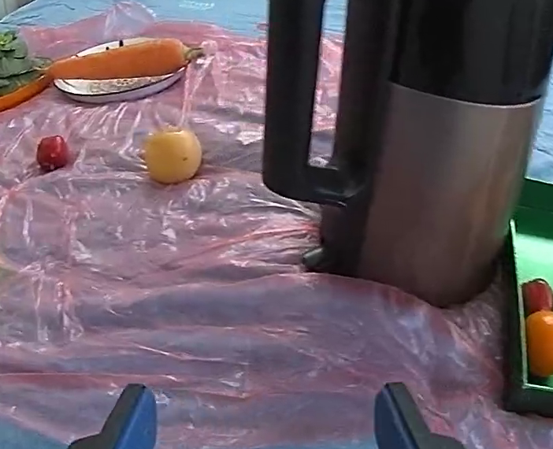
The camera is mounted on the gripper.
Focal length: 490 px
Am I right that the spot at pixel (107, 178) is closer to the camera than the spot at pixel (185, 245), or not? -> no
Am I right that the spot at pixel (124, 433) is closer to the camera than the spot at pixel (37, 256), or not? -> yes
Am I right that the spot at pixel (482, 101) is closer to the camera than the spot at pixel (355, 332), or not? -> yes
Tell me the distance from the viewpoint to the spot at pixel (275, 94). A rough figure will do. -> The spot at pixel (275, 94) lies at roughly 24 cm from the camera.
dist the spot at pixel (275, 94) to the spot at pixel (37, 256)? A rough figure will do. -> A straight line from the spot at pixel (275, 94) to the spot at pixel (37, 256) would be 24 cm long.
